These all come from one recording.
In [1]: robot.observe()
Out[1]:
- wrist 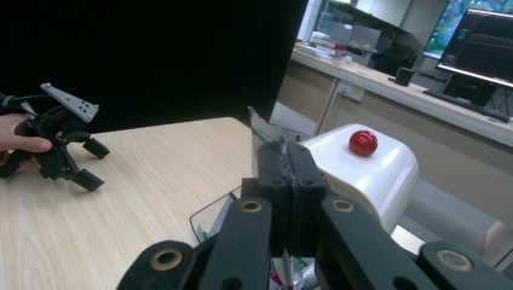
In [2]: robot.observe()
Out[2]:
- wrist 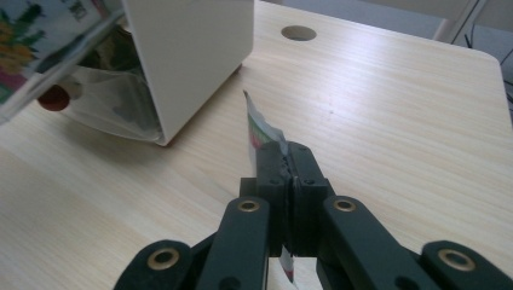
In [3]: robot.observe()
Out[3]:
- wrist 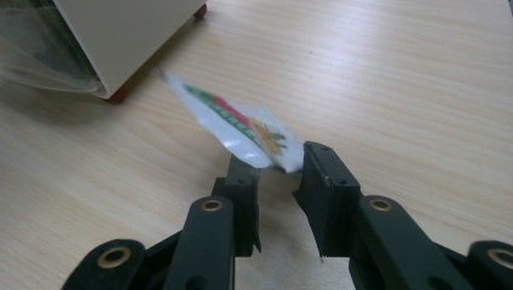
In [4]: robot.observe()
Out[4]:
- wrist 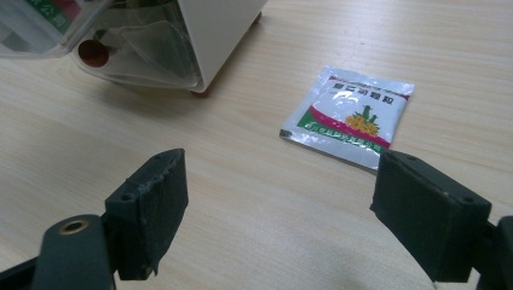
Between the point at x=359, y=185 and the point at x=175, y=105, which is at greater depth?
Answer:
the point at x=175, y=105
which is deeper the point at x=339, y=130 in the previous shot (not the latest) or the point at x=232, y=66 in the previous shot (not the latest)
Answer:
the point at x=232, y=66 in the previous shot (not the latest)
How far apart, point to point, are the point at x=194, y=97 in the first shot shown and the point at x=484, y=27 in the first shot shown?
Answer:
1.59 m
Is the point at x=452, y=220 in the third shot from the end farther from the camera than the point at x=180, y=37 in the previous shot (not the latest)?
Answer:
no
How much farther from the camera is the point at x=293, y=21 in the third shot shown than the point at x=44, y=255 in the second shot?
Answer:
0.09 m
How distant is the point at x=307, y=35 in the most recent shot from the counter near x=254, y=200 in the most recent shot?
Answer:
0.18 m
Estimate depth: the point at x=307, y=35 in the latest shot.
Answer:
0.26 m
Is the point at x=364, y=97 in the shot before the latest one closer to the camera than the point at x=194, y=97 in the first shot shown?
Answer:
yes
